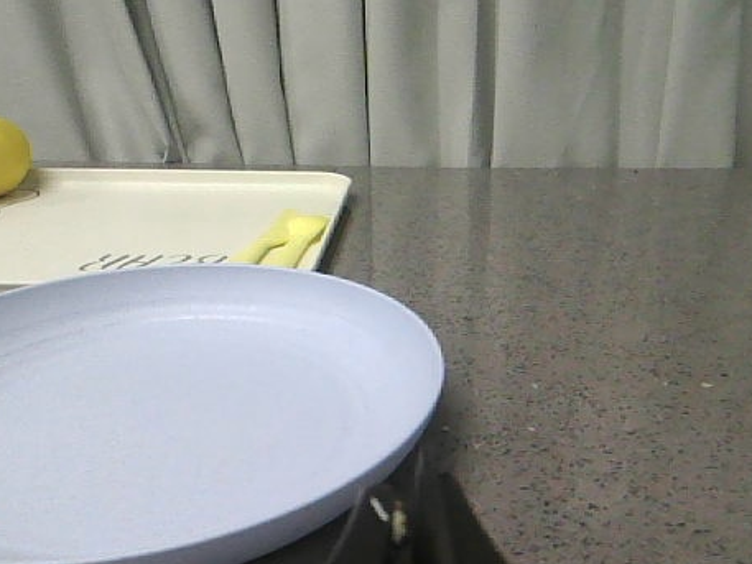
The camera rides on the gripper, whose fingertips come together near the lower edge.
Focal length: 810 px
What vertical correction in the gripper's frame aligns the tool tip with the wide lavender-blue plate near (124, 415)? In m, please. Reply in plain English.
Go 0.080 m down.
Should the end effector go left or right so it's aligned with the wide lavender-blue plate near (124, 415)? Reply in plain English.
My answer: left.
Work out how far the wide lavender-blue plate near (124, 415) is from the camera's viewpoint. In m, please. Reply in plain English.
0.329 m or so.
